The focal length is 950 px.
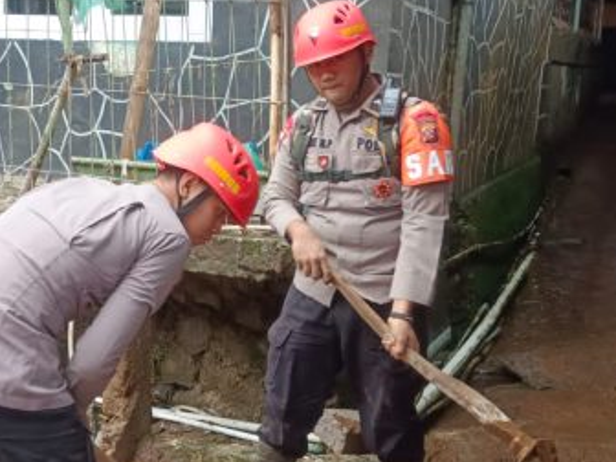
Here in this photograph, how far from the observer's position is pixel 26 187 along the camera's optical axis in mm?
4427

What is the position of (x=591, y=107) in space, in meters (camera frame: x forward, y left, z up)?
(14.20, -4.08, 1.79)

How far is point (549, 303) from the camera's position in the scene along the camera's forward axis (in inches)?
276

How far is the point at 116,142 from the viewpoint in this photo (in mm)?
6020

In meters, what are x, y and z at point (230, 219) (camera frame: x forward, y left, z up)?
(2.65, 0.22, 0.03)

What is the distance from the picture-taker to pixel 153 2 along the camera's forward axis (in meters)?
4.87

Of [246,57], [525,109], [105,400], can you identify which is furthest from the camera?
[525,109]

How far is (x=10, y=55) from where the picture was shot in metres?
6.39

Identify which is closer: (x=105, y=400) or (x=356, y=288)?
(x=356, y=288)

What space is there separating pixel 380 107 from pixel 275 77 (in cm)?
120

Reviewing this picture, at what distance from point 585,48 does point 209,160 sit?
38.9 feet

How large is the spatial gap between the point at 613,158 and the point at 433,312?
6122 millimetres

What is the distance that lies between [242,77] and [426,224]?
108 inches

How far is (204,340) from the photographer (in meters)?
5.02

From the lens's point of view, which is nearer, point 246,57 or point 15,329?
point 15,329

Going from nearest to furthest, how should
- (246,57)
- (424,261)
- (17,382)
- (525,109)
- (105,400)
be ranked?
1. (17,382)
2. (424,261)
3. (105,400)
4. (246,57)
5. (525,109)

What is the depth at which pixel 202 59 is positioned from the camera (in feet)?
18.4

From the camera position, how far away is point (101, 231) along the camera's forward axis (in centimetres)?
230

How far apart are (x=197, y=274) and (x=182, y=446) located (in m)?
0.88

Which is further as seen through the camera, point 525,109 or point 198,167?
point 525,109

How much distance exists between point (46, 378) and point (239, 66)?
3609 mm

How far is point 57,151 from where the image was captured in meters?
6.21

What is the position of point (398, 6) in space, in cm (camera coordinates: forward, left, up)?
(519, -48, 120)
